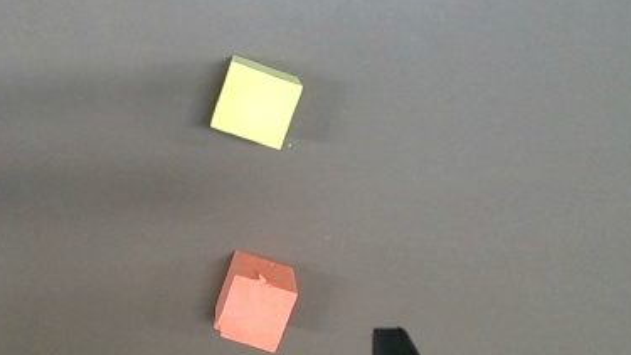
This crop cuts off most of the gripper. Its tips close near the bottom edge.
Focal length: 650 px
**In which direction and by how much should the end effector translate sideways to align with the orange cube near (258,296) in mm?**
Compared with the fingertips, the orange cube near (258,296) sits off to the side by 43 mm to the right.

**Does the extended centerline of the gripper come within 30 mm of the stray yellow cube near (258,100)? Answer yes or no.**
no

**Tell me the distance from the viewpoint to the stray yellow cube near (258,100). Answer in mm.**
The camera sees the stray yellow cube near (258,100) at a depth of 545 mm.

